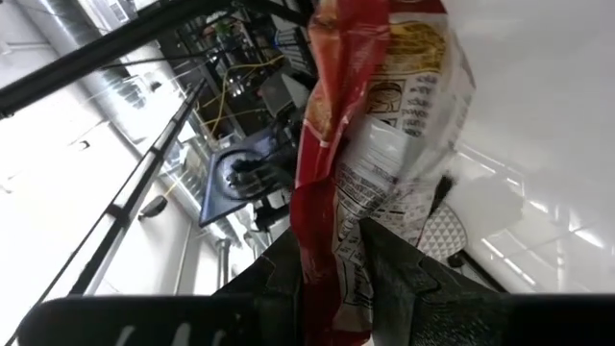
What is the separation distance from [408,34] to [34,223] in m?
3.591

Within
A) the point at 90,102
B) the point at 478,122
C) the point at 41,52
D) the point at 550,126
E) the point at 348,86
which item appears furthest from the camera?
the point at 90,102

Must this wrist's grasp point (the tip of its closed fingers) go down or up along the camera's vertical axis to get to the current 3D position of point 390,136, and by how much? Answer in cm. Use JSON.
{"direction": "up", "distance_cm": 3.1}

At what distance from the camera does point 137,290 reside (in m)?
3.396

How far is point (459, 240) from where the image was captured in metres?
0.699

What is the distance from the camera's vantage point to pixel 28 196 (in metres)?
2.739

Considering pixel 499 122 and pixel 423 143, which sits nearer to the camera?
pixel 423 143

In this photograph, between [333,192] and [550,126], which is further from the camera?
[550,126]

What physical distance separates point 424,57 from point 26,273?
11.161 feet

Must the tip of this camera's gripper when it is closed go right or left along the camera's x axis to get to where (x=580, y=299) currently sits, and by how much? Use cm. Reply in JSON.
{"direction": "right", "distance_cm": 2.0}

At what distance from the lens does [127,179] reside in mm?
3858

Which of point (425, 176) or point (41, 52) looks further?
point (41, 52)

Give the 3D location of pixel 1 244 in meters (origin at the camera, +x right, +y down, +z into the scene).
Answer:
(-2.399, 0.535, 2.398)

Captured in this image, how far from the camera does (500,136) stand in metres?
0.436

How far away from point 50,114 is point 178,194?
6.352 ft

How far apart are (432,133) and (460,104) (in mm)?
18

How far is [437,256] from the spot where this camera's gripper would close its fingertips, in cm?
67.0

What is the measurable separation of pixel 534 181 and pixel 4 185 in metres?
3.621

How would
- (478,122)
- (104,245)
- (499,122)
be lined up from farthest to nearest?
(104,245) > (478,122) > (499,122)

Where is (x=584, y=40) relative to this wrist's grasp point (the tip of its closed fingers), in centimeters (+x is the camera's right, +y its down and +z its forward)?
(22.4, -13.4, 15.3)

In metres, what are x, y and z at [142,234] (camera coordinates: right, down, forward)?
(-2.063, 0.729, 3.813)

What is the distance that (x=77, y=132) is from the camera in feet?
11.757

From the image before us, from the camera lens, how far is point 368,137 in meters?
0.096

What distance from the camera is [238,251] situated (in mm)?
5049

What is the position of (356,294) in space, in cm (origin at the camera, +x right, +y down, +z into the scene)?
(1.4, 3.5, 9.1)

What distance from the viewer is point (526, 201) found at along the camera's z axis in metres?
0.450

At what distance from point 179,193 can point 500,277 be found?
15.911 feet
